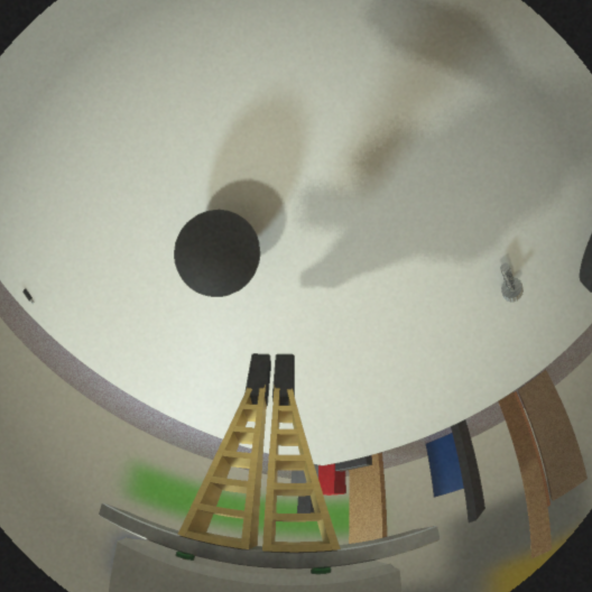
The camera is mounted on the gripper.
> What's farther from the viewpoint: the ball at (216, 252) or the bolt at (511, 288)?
the bolt
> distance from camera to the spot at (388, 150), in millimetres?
91 millimetres
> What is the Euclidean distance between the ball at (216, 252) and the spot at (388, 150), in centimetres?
9.3 centimetres
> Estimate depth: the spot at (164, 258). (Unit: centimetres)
13.4 centimetres
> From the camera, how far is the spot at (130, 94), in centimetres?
6.8 centimetres
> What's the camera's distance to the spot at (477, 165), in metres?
0.086 metres
